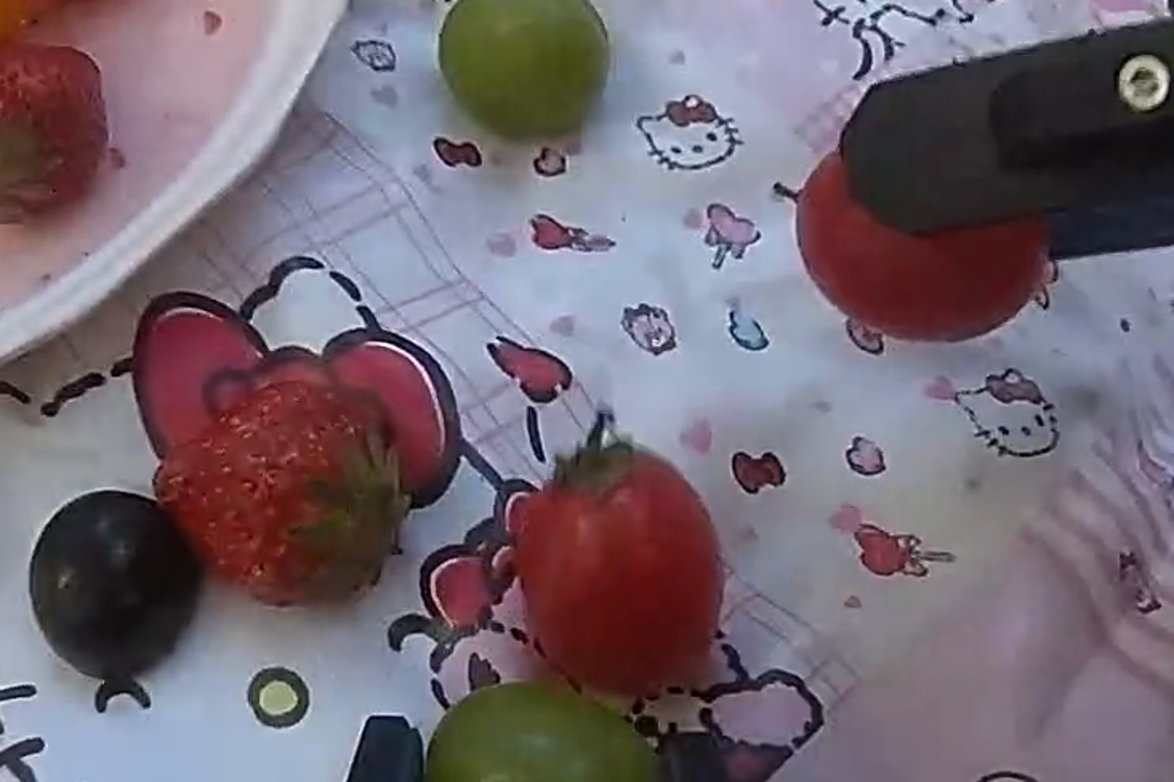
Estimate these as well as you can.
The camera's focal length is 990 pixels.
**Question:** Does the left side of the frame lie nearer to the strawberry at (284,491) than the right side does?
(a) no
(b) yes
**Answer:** (b) yes

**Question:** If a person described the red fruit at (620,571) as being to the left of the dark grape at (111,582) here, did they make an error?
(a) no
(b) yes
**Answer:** (b) yes

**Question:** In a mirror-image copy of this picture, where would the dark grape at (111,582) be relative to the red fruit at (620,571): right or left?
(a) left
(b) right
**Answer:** (b) right

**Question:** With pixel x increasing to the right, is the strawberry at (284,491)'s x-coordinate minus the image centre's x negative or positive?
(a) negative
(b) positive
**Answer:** (a) negative

